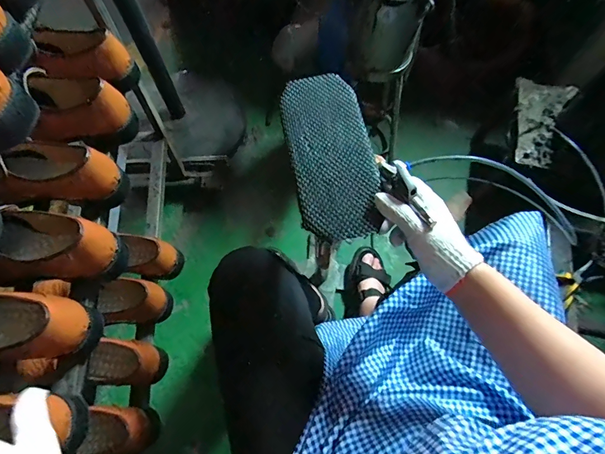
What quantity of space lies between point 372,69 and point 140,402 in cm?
88.5

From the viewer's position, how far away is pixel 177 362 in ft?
3.262

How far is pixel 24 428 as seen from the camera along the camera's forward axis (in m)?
0.323

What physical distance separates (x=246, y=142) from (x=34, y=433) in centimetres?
107.9

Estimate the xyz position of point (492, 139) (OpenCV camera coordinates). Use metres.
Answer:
(0.586, -0.269, 1.118)

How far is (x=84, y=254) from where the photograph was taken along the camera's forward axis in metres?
0.461

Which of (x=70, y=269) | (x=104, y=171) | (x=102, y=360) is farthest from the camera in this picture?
(x=102, y=360)

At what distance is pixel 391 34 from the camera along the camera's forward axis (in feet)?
2.622

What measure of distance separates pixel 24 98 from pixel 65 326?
0.256 meters

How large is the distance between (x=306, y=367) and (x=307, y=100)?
378mm

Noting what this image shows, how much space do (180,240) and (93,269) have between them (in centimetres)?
63.8

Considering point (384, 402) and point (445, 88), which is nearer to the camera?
point (384, 402)

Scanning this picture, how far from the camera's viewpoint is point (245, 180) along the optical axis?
3.726 feet

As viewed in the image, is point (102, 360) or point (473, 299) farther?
point (102, 360)

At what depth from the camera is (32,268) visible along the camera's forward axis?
18.48 inches

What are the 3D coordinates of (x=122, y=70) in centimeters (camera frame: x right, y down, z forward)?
(-31.7, -27.7, 64.1)

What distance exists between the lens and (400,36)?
31.94 inches

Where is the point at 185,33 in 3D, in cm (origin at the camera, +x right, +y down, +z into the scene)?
(-54.7, -90.9, 170.5)

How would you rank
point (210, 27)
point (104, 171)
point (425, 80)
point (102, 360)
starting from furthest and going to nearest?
1. point (210, 27)
2. point (425, 80)
3. point (102, 360)
4. point (104, 171)

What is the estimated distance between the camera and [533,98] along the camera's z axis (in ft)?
3.383

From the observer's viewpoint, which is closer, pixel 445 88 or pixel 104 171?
pixel 104 171

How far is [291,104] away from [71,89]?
0.409 metres

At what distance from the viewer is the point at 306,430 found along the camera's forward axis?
1.507 ft
